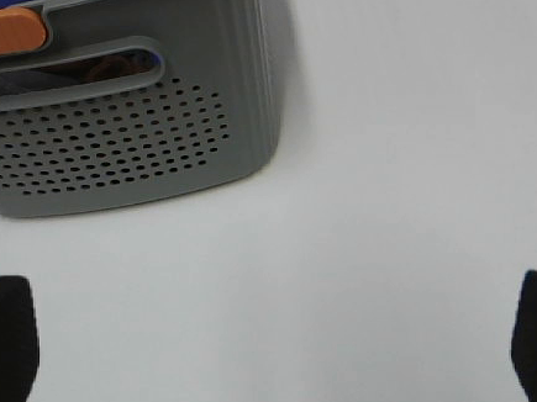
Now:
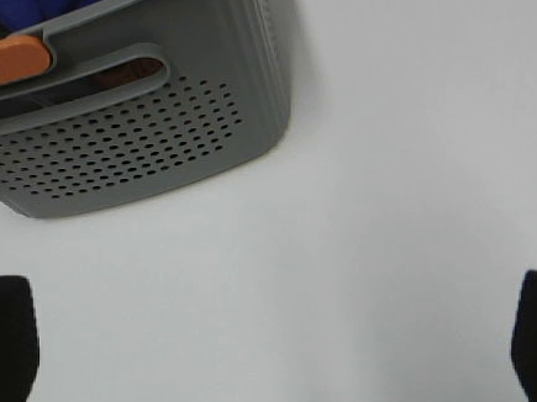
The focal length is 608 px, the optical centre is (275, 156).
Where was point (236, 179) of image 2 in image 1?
[216, 198]
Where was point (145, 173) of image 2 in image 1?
[123, 179]
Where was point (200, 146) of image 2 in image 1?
[184, 157]
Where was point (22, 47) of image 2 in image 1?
[19, 19]
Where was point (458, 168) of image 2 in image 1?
[441, 209]
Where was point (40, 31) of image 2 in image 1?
[39, 6]
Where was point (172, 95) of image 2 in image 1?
[162, 97]
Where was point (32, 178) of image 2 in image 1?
[6, 168]
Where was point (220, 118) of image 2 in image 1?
[208, 130]
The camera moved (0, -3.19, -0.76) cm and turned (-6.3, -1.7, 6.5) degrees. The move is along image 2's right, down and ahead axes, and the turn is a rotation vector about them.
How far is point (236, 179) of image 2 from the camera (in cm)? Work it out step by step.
Same point in image 1: (216, 198)
Lens distortion: small
With the camera's turn undone = (216, 198) rotated by (6.3, 1.7, -6.5) degrees = (236, 137)
Shift in y = 137 - 179 = -42 px
Pixels from centre = 137 - 156 = -19 px
Depth = (focal length · move down - pixels from centre · move ahead) / shift = (608 · (-3.19) - (-19) · (-0.76)) / (-42) = (-1939.52 - 14.44) / (-42) = -1953.96 / (-42) = 46.5 cm
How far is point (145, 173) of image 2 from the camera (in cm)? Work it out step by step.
Same point in image 1: (123, 179)
Lens distortion: small
With the camera's turn undone = (123, 179) rotated by (6.3, 1.7, -6.5) degrees = (142, 128)
Shift in y = 128 - 173 = -45 px
Pixels from centre = 128 - 156 = -28 px
Depth = (focal length · move down - pixels from centre · move ahead) / shift = (608 · (-3.19) - (-28) · (-0.76)) / (-45) = (-1939.52 - 21.28) / (-45) = -1960.8 / (-45) = 43.6 cm
